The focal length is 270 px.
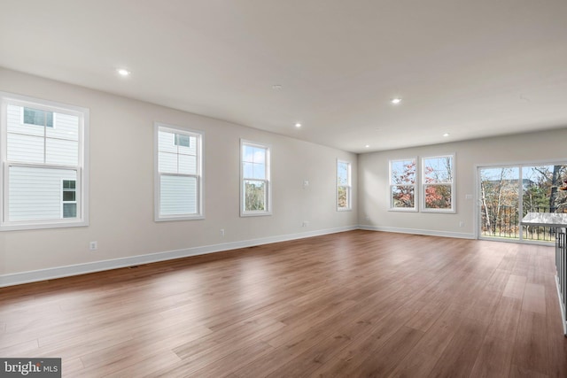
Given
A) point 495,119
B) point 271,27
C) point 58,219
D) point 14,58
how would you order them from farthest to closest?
point 495,119 > point 58,219 > point 14,58 > point 271,27

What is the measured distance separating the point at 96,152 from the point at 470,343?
5.08m

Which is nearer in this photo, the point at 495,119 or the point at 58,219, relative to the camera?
the point at 58,219

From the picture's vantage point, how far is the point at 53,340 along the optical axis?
6.97ft

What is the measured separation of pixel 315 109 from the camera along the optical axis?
4.95 m

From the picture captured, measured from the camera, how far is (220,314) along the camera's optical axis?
259 centimetres

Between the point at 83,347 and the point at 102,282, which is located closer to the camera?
the point at 83,347

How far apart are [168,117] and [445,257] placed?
19.1 ft

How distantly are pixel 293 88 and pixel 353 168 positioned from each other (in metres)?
6.10

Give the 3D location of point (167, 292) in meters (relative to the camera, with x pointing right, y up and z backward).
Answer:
(-1.38, -1.24, -3.19)

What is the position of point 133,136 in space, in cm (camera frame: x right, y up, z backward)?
(-252, 88, -448)

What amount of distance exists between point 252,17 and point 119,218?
11.9 feet

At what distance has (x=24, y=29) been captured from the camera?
2613 mm

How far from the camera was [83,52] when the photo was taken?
302 cm

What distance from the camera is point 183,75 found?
3.60 m

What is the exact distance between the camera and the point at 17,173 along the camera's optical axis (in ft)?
11.6

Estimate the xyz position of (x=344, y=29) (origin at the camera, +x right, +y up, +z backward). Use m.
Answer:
(0.59, 1.54, -2.58)

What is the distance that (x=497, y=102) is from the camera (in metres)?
4.47

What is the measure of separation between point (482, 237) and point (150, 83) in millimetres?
8460

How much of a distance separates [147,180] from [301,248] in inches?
135

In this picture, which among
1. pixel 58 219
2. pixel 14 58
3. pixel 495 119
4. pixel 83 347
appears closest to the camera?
pixel 83 347

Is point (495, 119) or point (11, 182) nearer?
point (11, 182)

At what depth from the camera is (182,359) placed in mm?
1860
